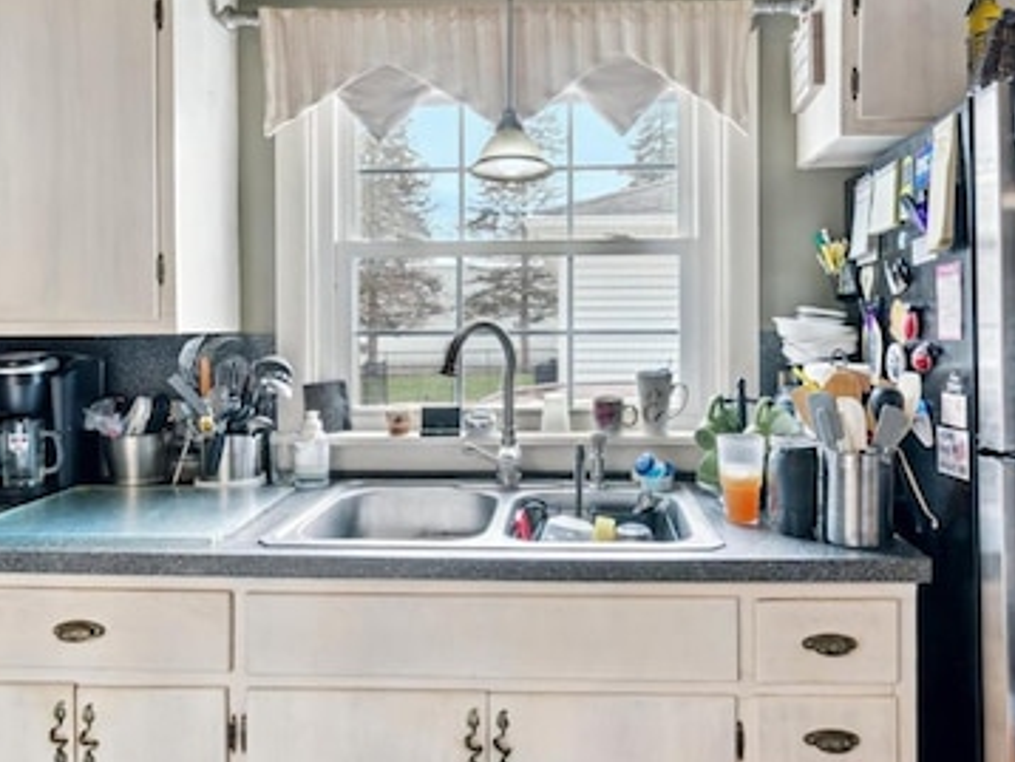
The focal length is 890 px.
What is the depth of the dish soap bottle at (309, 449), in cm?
219.9
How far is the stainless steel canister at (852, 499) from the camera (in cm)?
160.6
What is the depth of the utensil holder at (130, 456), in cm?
216.7
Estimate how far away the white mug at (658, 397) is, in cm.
226.4
